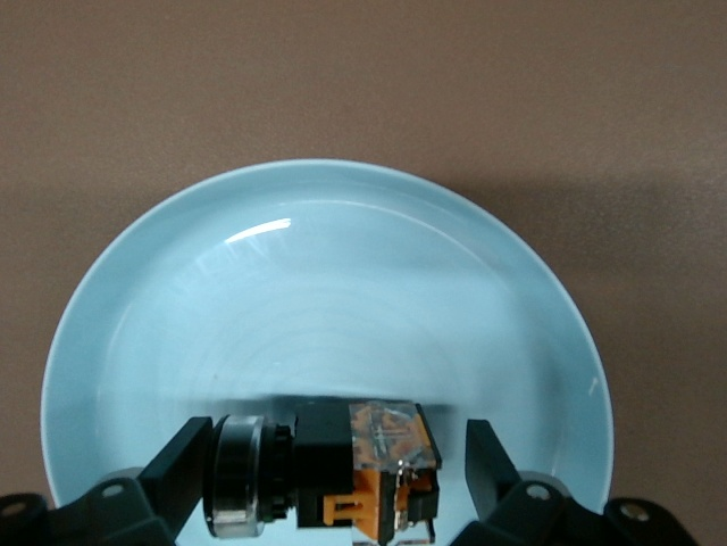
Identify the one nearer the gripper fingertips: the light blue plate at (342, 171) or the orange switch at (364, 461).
orange switch
